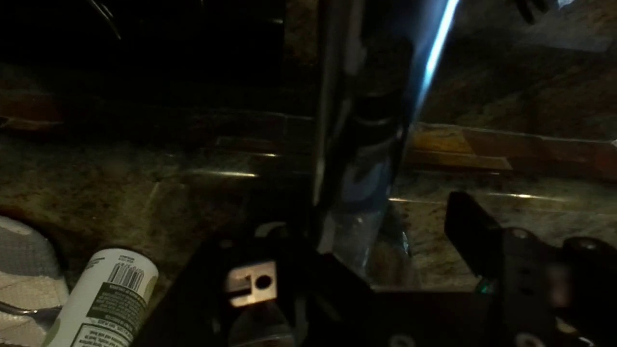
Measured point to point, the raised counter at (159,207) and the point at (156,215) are 1 cm apart.
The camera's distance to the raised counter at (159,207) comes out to 25 cm.
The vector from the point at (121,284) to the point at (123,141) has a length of 11 cm.
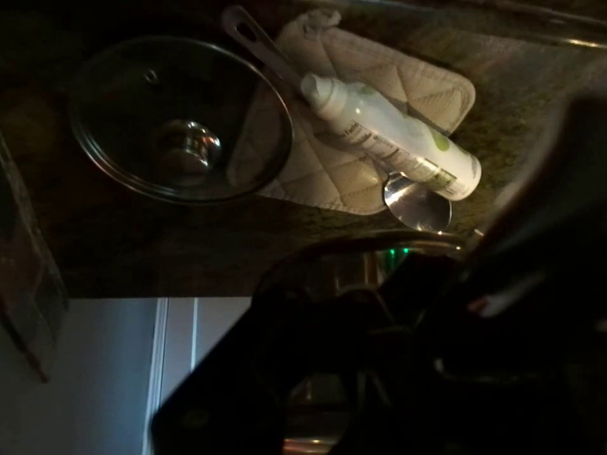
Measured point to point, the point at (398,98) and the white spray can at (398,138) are 4 cm apart.
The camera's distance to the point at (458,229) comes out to 60 cm.
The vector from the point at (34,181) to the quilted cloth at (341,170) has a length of 31 cm.
